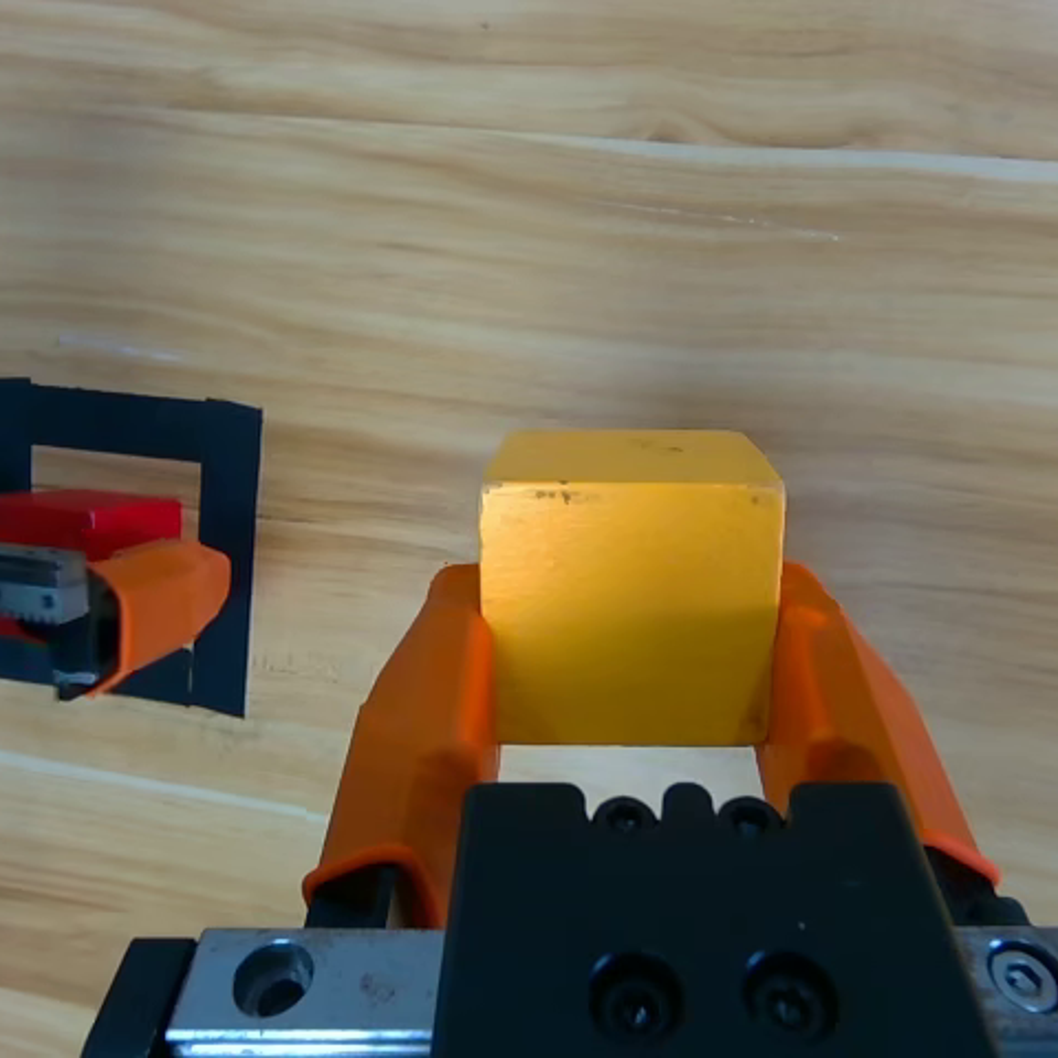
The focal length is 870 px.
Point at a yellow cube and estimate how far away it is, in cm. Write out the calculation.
Pixel: (629, 541)
Edges: (481, 587), (779, 587)
Size in the image = 779 - 481 = 298 px
Actual size ~ 4.3 cm
Distance from the camera = focal length * actual size / size in the image = 870 * 4.3 / 298 = 12.6 cm
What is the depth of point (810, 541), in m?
0.250
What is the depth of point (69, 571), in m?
0.192
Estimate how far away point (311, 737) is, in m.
0.282
